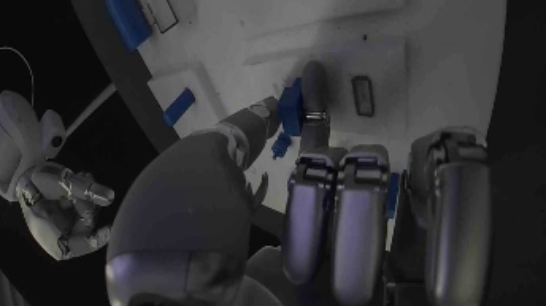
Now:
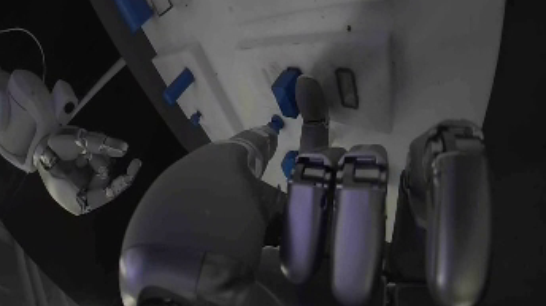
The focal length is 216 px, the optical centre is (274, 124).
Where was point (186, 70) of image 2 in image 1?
[187, 91]
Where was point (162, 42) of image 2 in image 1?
[159, 63]
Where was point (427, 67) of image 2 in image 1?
[439, 70]
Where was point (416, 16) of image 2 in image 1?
[429, 23]
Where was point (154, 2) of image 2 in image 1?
[157, 18]
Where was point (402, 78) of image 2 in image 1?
[415, 83]
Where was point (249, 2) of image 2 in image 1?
[263, 15]
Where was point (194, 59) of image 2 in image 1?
[196, 78]
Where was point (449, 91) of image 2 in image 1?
[460, 91]
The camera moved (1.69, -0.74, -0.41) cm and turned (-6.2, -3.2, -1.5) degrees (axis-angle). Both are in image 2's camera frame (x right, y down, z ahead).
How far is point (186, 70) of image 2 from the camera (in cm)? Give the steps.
Same point in image 1: (187, 91)
Lens distortion: too large to triangulate
Estimated depth: about 22.8 cm
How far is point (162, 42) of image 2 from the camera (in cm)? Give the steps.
Same point in image 1: (159, 63)
Lens distortion: too large to triangulate
Estimated depth: about 26.3 cm
